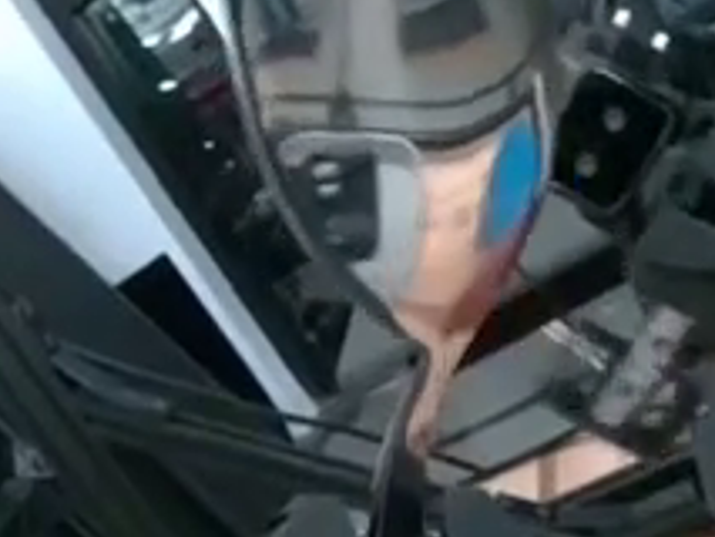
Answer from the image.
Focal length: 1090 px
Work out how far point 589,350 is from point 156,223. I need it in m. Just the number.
3.435
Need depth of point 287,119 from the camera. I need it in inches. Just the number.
4.0
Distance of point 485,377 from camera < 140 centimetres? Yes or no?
Yes
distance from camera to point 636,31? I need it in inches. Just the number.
17.1
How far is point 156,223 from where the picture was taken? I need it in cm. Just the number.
375.0
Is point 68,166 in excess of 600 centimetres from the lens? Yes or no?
No
